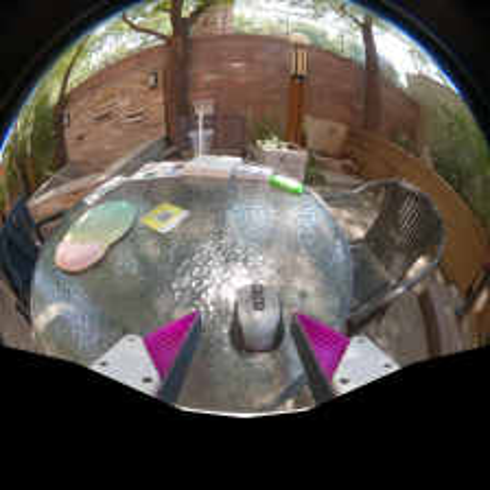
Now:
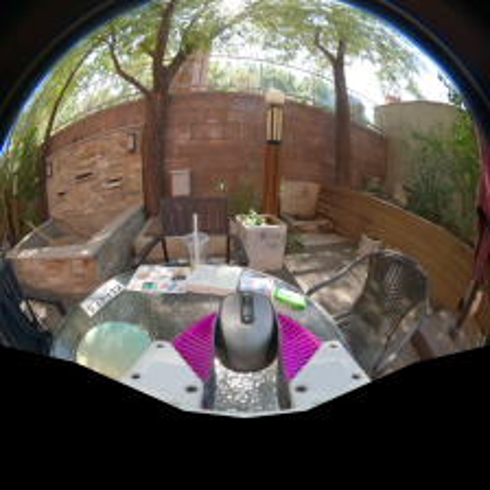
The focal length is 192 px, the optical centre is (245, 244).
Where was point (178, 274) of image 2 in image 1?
[180, 165]
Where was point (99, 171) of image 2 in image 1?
[119, 110]
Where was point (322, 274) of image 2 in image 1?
[341, 209]
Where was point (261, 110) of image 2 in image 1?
[288, 51]
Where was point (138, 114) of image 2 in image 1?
[159, 56]
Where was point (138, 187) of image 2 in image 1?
[160, 118]
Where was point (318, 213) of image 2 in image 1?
[344, 153]
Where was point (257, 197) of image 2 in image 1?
[281, 128]
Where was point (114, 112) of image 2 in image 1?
[133, 58]
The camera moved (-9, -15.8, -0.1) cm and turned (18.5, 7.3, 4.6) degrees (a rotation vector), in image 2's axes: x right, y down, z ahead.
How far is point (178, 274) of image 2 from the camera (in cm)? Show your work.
In image 1: (180, 165)
Lens distortion: too large to triangulate
Depth by eye ≈ 62.9 cm
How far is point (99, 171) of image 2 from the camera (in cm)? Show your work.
In image 1: (119, 110)
Lens distortion: too large to triangulate
Depth by eye ≈ 238.7 cm
